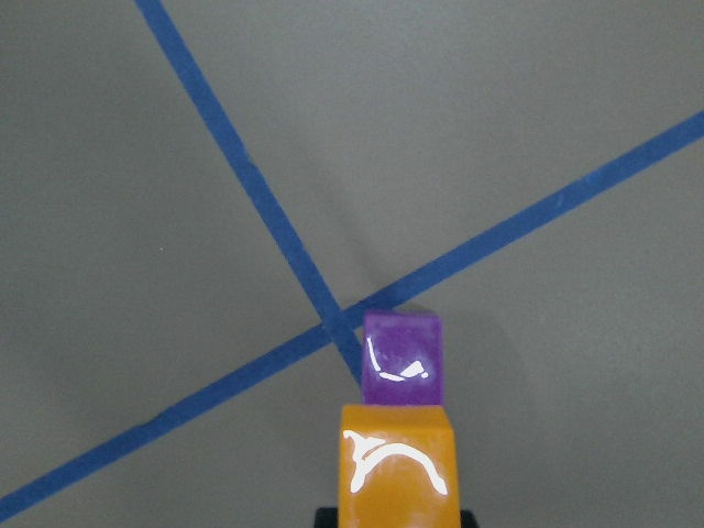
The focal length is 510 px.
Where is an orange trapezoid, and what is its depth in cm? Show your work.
Location: (396, 463)
Opposite edges: (340, 466), (455, 466)
Apparent span = 455 - 340 = 115 px
True span ≈ 3.2 cm
Depth = focal length × true span / apparent span = 510 × 3.2 / 115 = 14.2 cm
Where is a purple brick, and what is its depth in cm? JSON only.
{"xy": [404, 356], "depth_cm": 19.5}
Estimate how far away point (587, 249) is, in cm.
21.6
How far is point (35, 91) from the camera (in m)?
0.228
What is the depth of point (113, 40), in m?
0.226
